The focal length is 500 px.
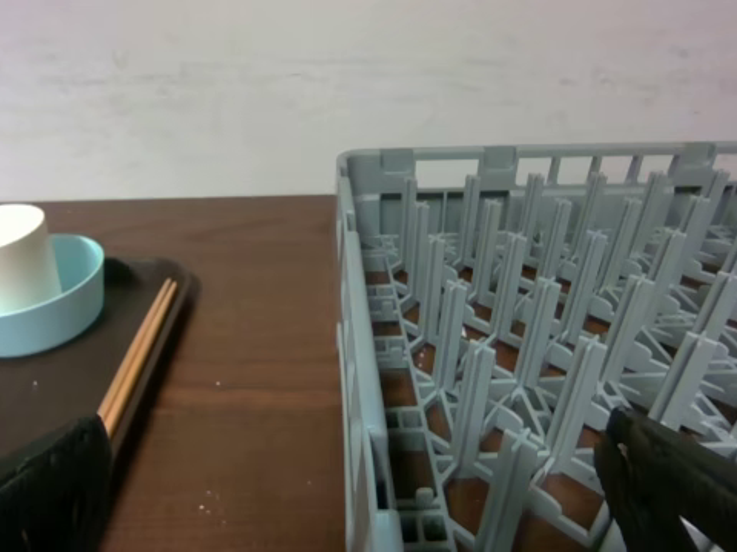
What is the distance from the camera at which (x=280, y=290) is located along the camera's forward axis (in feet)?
1.430

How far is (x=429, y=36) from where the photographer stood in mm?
531

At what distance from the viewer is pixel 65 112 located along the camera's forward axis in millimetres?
545

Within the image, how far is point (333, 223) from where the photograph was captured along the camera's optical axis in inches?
21.65

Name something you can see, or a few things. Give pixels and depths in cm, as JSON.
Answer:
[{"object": "bowl", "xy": [28, 307], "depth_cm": 32.6}, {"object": "rack", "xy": [550, 307], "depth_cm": 28.2}]

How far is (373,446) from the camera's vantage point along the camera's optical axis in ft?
0.570

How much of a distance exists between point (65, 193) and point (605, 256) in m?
0.603

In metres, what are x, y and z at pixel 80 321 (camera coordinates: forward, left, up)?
(0.364, 0.217, -0.034)

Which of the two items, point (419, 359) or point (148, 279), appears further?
point (148, 279)

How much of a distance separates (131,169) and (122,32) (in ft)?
0.496

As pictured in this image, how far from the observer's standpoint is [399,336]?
1.198 ft

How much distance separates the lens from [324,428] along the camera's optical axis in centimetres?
30.7

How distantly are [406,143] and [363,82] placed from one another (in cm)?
8.6

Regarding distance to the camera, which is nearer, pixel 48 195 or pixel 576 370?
pixel 576 370

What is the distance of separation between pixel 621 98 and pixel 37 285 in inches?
24.09

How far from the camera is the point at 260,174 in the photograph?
0.597 metres

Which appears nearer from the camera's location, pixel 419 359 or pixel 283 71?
pixel 419 359

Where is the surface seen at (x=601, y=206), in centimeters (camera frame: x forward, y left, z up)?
(47.0, -21.5, 6.5)
